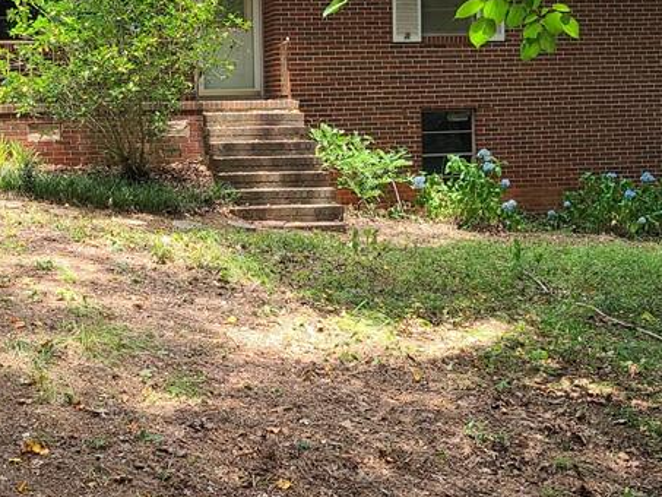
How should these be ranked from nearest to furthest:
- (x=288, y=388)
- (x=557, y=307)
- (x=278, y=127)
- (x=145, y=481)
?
(x=145, y=481), (x=288, y=388), (x=557, y=307), (x=278, y=127)

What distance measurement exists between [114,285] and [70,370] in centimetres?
184

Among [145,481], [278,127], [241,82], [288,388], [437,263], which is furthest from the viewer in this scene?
[241,82]

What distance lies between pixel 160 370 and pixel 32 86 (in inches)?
216

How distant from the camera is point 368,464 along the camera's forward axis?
4153 mm

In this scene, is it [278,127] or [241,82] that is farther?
[241,82]

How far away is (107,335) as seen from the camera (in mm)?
5310

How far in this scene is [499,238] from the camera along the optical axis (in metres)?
11.0

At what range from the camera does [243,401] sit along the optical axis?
15.3ft

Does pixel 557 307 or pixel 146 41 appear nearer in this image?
pixel 557 307

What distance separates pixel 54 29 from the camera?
29.9 ft

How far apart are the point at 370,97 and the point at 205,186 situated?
12.0ft

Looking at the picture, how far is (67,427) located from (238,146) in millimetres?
7443

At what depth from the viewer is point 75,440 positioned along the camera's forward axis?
3.89 meters

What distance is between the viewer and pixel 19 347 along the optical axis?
4850 mm

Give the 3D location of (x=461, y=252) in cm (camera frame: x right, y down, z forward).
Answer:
(127, 2, 948)

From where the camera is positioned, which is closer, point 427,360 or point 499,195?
point 427,360

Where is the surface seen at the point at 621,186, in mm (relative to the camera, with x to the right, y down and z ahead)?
(3973, -896, 13324)

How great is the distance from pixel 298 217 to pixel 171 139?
1.91 m

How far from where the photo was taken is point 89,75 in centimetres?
918

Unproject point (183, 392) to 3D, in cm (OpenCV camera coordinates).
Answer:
(-74, 71, 465)

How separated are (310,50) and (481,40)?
8807 millimetres

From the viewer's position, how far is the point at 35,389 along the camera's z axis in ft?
14.2
